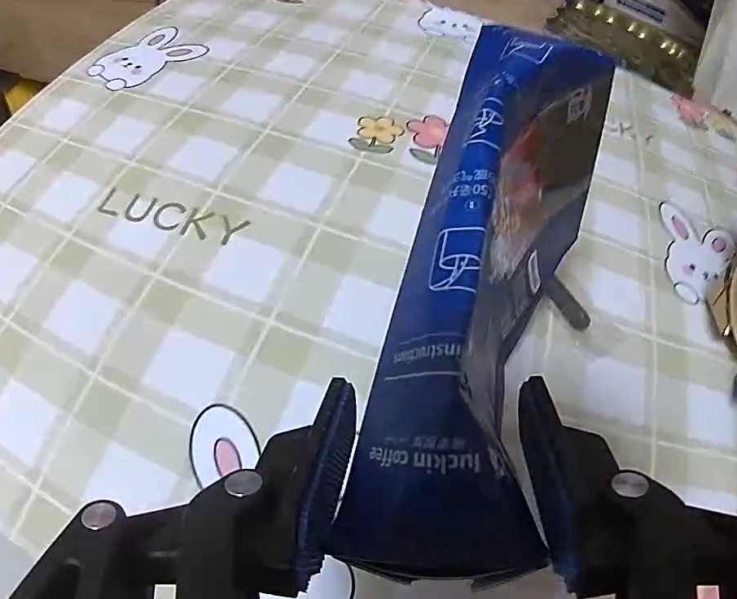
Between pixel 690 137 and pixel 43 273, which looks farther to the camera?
pixel 690 137

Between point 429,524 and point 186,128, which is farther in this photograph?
point 186,128

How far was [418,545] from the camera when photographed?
0.083 m

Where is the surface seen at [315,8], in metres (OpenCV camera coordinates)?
(-0.058, -0.273, 0.417)

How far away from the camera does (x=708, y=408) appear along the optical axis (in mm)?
224

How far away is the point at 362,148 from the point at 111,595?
11.29 inches

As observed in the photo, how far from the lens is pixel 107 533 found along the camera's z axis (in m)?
0.068

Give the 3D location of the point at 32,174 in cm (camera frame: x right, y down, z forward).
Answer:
(-22.1, -7.4, 26.5)

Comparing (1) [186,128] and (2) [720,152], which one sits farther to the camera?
(2) [720,152]

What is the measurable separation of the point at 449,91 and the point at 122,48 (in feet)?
0.922

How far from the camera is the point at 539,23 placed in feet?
1.743

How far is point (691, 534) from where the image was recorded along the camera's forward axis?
6.2 centimetres

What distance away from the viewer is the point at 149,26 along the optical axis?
0.376 metres

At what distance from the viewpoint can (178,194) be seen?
268 millimetres

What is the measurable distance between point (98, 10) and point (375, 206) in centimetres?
65.1

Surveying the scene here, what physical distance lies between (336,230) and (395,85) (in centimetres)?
15.5

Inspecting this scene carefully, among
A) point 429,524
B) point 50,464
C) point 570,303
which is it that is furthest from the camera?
point 570,303

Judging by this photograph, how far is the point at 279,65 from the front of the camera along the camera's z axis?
352 mm

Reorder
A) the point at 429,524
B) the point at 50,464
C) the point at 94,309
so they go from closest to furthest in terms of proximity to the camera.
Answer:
the point at 429,524 → the point at 50,464 → the point at 94,309

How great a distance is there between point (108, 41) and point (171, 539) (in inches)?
17.20

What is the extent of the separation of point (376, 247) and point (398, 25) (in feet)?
0.879

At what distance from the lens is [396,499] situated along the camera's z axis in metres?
0.087

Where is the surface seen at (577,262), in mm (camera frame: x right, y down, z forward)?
(121, -21, 273)
